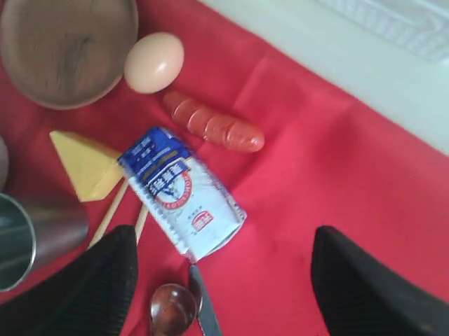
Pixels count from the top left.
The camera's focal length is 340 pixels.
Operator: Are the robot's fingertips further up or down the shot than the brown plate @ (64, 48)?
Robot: The robot's fingertips are further down in the shot.
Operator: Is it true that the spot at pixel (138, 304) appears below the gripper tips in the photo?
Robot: Yes.
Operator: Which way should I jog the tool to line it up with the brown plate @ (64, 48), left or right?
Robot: Pretty sure it's left.
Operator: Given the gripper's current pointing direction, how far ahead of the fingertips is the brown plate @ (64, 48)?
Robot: 24.8 cm more.
